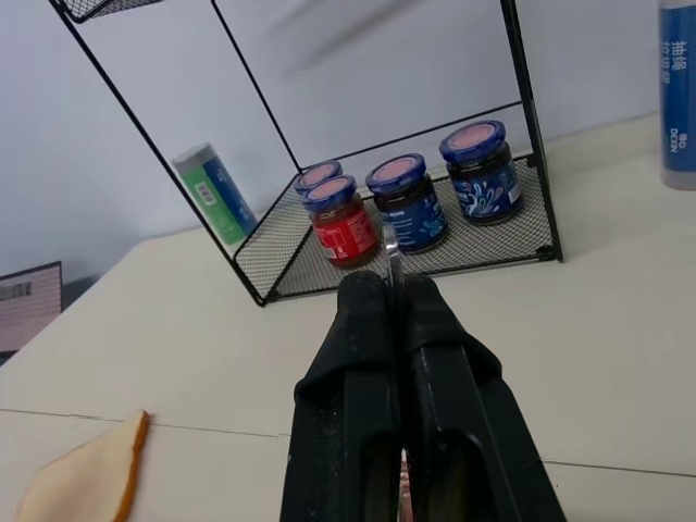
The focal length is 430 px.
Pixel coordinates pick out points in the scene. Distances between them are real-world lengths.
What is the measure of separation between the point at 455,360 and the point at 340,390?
1.8 centimetres

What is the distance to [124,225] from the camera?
2.690 feet

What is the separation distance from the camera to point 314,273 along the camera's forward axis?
46.1 cm

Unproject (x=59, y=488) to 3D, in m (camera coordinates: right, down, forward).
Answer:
(-0.225, 0.178, 0.338)

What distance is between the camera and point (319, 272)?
18.11 inches

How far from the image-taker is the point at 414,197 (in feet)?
1.250

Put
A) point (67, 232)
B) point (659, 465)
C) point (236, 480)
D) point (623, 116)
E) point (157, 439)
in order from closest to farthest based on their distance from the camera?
point (659, 465)
point (236, 480)
point (157, 439)
point (623, 116)
point (67, 232)

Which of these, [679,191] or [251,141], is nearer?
[679,191]

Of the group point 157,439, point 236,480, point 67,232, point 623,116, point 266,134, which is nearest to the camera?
point 236,480

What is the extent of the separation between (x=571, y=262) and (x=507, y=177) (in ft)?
0.312

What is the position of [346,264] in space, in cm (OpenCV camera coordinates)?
(0.3, 0.1, 43.4)

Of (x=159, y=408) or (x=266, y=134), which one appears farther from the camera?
(x=266, y=134)

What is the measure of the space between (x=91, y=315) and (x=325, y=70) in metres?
0.489

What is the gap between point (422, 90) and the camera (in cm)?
49.0

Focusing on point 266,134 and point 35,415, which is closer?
point 35,415

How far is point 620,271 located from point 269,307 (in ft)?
1.025

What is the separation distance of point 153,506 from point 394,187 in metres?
0.305

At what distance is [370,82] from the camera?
19.77 inches

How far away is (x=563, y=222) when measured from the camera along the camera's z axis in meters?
0.361

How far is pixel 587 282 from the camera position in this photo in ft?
0.985

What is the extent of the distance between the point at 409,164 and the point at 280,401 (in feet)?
0.751

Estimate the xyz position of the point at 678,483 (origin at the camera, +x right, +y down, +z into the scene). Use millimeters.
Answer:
(147, 96, 189)

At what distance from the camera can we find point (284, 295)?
17.59 inches
